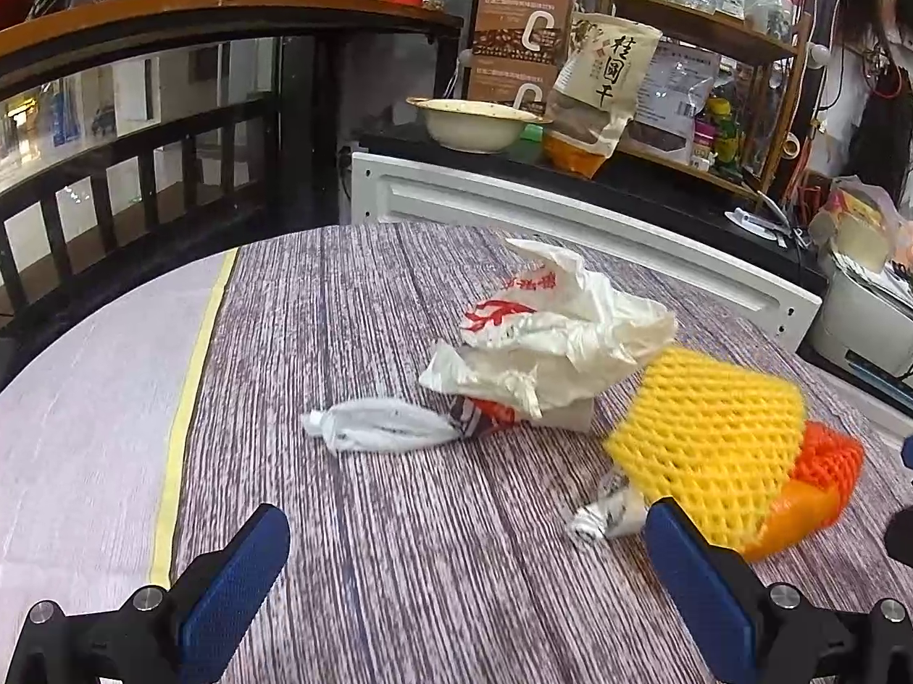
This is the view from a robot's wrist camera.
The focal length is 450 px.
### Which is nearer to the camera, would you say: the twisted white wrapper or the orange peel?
the orange peel

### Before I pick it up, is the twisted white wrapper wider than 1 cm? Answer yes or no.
yes

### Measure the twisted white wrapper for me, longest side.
approx. 8.2 cm

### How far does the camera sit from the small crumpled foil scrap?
approx. 19.6 cm

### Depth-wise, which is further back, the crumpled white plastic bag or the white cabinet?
the white cabinet

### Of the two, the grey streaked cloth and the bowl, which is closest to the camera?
the grey streaked cloth

